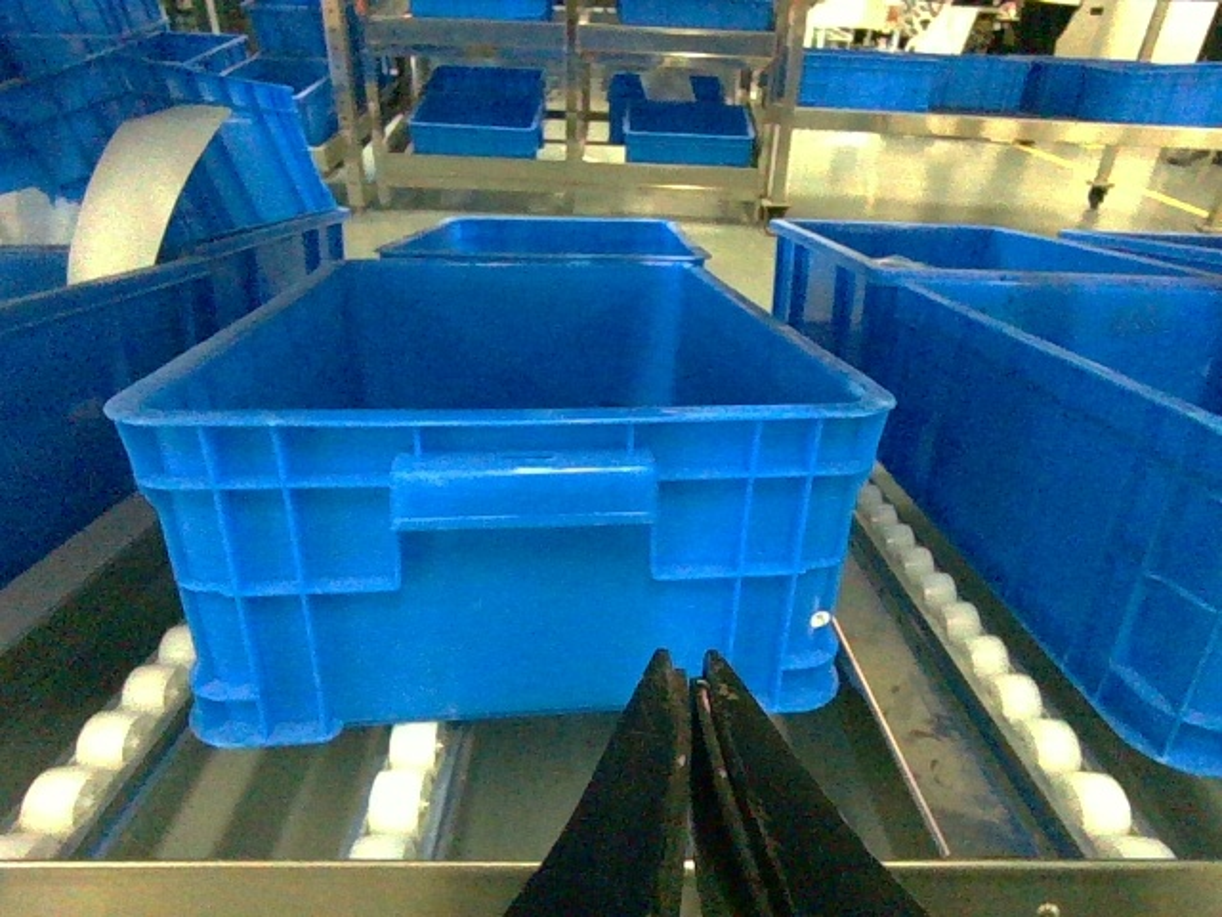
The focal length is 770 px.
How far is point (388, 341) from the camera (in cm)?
67.9
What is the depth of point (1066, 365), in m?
0.413
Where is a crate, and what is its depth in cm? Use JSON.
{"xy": [499, 554], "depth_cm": 32.0}
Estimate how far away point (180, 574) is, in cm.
31.2
